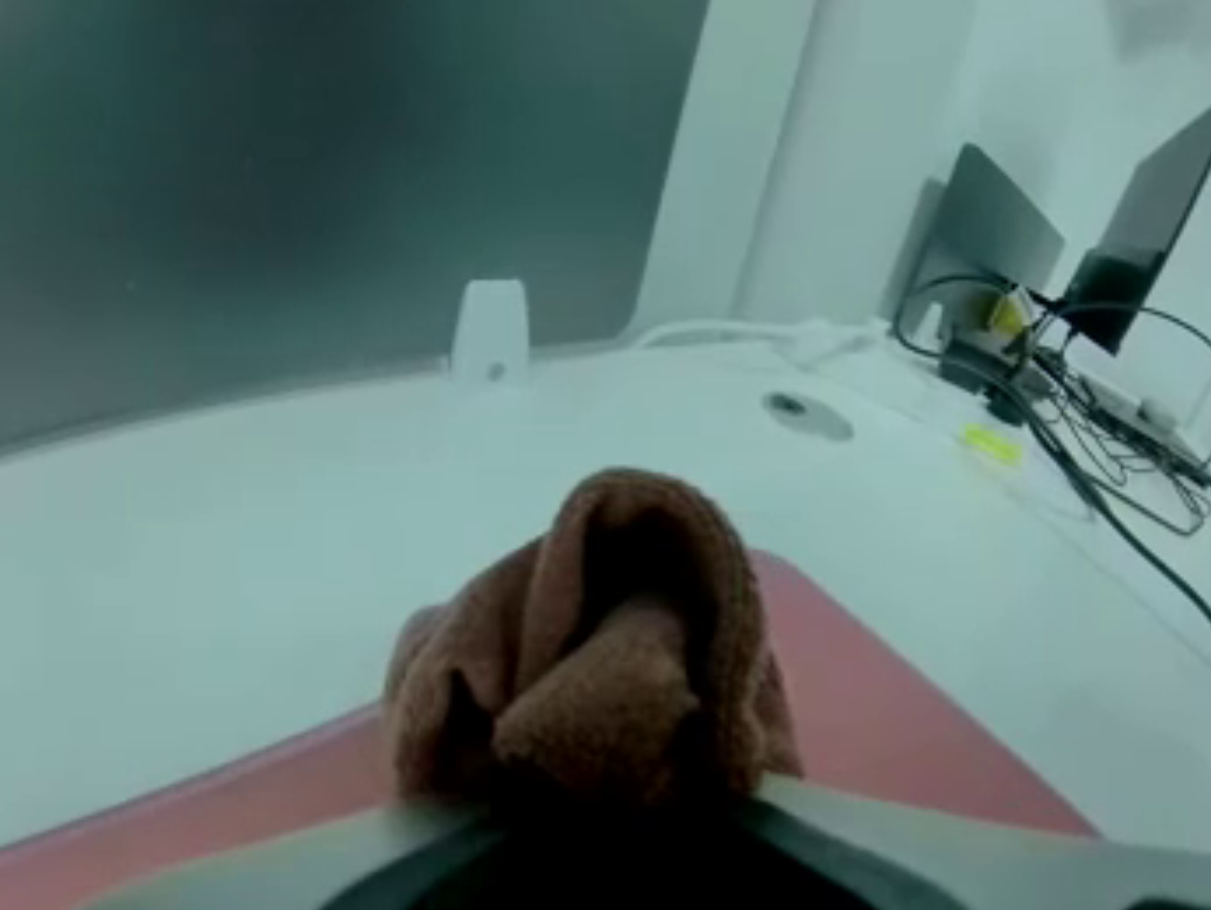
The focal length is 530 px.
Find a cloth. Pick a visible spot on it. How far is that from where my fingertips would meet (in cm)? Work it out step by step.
Where the fingertips would meet: at (667, 761), depth ≈ 11.0 cm
Cloth: at (596, 638), depth ≈ 9.5 cm
Forward = object depth − fingertip depth = 9.5 − 11.0 = -1.5 cm
Right of the fingertips ≈ -1.4 cm
Down from the fingertips ≈ -3.1 cm
Distance = √(forward² + right² + down²) = √((-1.5)² + (-1.4)² + (-3.1)²) = 3.7 cm
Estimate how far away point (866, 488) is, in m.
0.285
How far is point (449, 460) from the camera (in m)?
0.220
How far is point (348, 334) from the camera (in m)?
0.221
